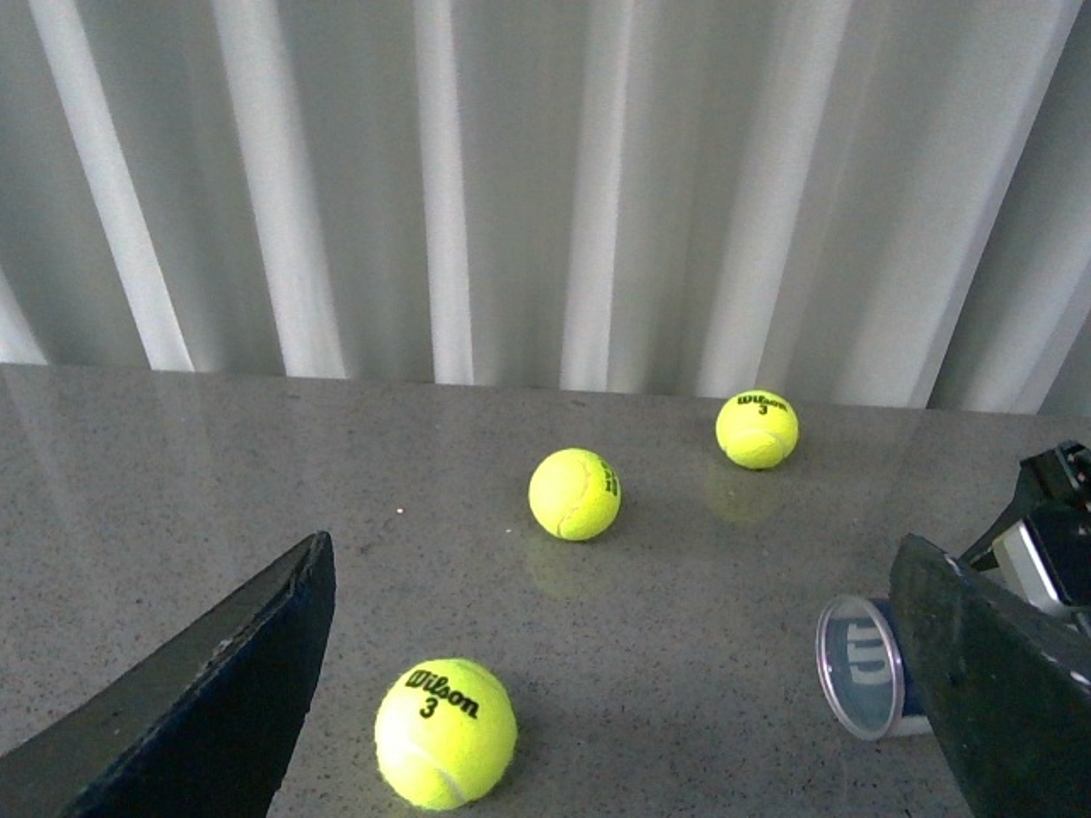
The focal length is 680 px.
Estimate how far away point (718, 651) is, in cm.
42.5
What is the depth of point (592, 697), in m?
0.390
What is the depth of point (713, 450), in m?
0.625
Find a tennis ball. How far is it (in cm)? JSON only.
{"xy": [445, 723], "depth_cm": 30.7}
